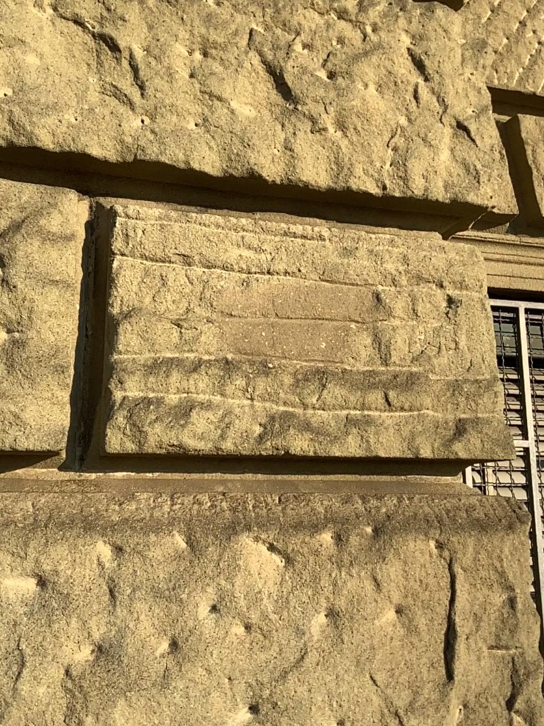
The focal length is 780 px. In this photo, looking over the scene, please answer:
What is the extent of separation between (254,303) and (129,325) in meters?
0.23

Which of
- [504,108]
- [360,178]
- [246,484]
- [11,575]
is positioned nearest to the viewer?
[11,575]

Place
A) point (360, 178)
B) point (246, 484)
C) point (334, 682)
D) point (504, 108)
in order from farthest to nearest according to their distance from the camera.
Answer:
point (504, 108)
point (360, 178)
point (246, 484)
point (334, 682)

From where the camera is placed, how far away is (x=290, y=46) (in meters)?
1.49

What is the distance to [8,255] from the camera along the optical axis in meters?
1.24

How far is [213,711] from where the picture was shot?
120 cm

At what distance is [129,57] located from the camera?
4.55 feet

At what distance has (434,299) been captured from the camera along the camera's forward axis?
4.94 feet

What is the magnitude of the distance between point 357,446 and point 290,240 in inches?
15.7

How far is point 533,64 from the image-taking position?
2124mm

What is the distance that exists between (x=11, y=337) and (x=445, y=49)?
3.46 ft

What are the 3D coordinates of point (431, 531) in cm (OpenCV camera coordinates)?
(27, 29, 136)

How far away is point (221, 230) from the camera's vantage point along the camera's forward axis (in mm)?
1412

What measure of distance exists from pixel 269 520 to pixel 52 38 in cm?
91

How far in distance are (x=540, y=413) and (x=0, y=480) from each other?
1545 mm

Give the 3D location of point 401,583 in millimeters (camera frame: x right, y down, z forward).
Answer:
(219, 372, 1331)

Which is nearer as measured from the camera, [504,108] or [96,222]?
[96,222]

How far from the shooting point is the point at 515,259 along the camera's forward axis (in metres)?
2.08

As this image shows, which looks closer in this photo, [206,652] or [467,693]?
[206,652]

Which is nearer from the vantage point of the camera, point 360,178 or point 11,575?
point 11,575

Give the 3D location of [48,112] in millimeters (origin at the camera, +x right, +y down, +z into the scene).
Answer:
(-380, -426, 1318)

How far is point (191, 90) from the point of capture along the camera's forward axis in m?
1.41

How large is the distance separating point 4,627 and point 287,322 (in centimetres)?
67
